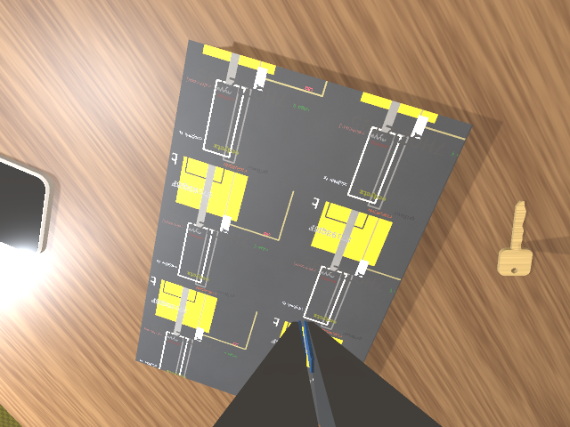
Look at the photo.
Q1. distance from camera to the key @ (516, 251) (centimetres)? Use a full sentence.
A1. The distance between the camera and the key @ (516, 251) comes out to 23.9 cm.

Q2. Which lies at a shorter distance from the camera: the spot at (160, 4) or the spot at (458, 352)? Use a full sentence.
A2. Out of the spot at (160, 4) and the spot at (458, 352), closest to the camera is the spot at (160, 4).

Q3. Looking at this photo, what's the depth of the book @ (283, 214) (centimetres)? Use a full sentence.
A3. The distance from the camera to the book @ (283, 214) is 23.2 cm.

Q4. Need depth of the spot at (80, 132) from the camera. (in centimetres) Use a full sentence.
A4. From the viewpoint of this photo, the spot at (80, 132) is 26.2 cm away.

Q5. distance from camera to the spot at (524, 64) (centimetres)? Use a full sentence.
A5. Seen from the camera, the spot at (524, 64) lies at a depth of 20.7 cm.

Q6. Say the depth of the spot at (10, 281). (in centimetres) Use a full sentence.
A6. Seen from the camera, the spot at (10, 281) lies at a depth of 31.7 cm.

